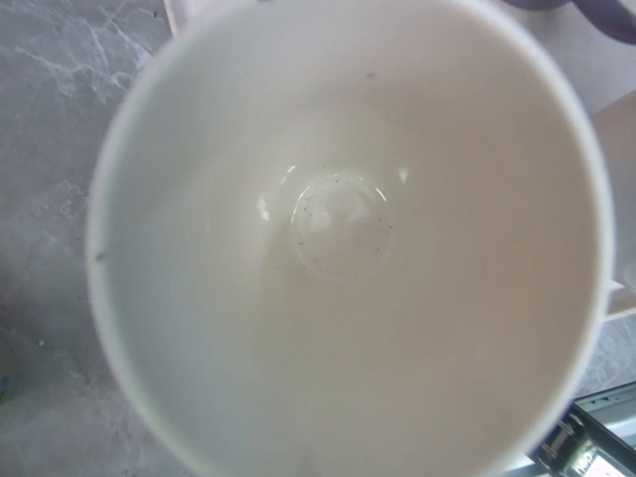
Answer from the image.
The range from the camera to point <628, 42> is 0.10 m.
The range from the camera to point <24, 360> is 0.18 m.
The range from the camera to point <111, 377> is 0.17 m.
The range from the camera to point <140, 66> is 0.16 m.
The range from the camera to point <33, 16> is 0.16 m.
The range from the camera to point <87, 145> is 0.16 m.
